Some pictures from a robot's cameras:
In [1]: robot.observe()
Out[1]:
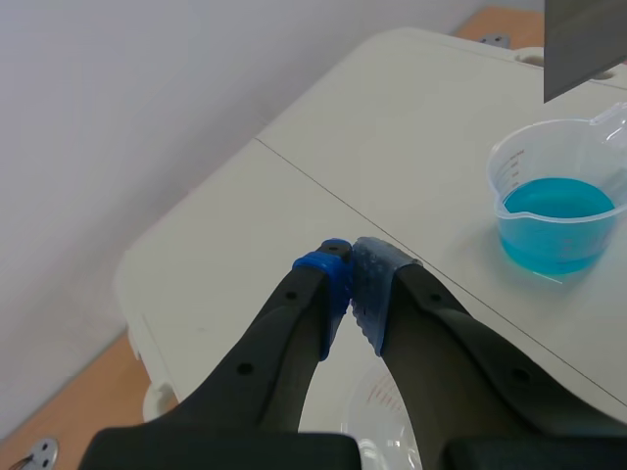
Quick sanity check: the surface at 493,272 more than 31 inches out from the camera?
Nope
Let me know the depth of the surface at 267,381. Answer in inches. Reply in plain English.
Close to 2.3 inches.
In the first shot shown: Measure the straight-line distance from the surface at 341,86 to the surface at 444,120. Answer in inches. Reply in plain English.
~6.8 inches
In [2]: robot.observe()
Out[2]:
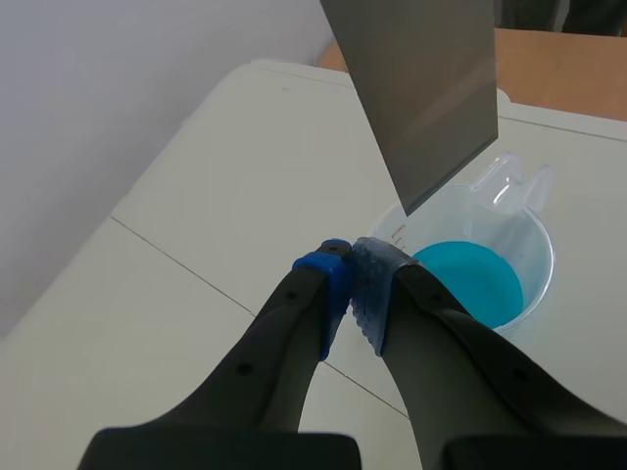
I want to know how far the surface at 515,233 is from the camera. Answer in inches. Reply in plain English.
The surface at 515,233 sits about 8.7 inches away.
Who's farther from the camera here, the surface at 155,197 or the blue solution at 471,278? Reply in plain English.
The farther one is the surface at 155,197.
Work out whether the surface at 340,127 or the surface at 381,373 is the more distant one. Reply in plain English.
It's the surface at 340,127.
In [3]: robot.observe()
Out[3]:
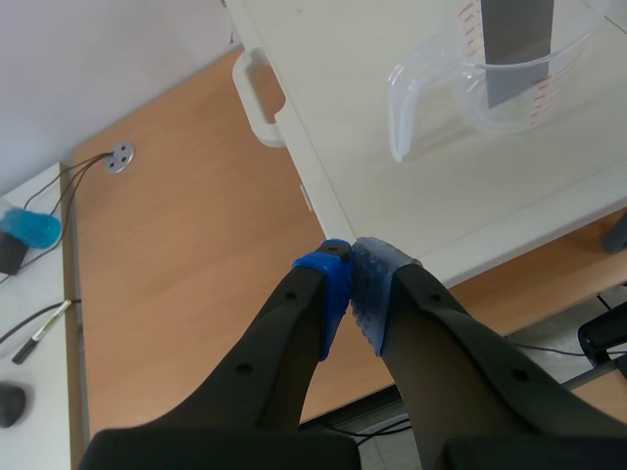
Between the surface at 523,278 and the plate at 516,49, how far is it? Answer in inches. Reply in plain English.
The distance is about 10.9 inches.
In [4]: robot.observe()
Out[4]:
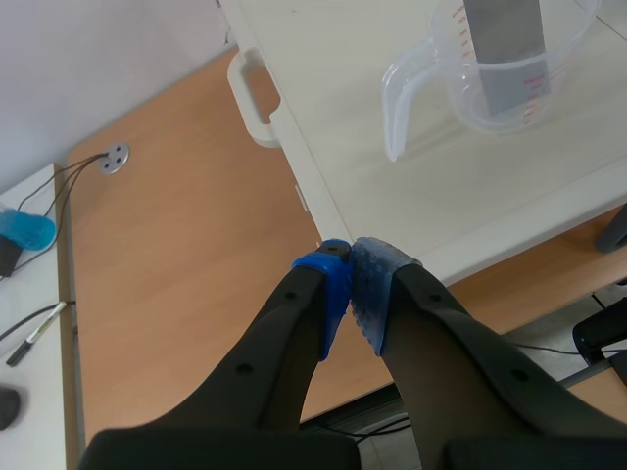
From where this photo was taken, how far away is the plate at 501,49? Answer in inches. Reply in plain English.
I'd say 10.5 inches.
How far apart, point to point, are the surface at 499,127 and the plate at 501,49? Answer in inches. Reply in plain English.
approx 2.1 inches
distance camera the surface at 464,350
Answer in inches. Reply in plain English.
2.8 inches.
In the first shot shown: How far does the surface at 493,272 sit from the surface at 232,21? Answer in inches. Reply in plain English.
Looks like 21.0 inches.
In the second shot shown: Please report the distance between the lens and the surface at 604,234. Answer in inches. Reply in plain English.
Roughly 10.1 inches from the viewpoint.
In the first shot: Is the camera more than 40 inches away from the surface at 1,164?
Nope
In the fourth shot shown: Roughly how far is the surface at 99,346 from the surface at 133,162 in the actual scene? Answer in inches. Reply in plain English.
13.7 inches
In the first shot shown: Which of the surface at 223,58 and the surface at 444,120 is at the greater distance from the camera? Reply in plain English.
Probably the surface at 223,58.
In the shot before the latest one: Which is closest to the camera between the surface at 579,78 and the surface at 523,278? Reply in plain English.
I'd say the surface at 579,78.
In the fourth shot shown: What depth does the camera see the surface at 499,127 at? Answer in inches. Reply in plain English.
11.4 inches or so.
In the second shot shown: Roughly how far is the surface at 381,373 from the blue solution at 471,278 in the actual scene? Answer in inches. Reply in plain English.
approx 3.5 inches
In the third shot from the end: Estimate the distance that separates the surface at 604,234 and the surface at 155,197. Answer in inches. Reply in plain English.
Roughly 16.4 inches in a straight line.
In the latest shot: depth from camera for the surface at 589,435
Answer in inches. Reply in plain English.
Around 2.1 inches.
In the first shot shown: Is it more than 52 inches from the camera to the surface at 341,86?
Nope
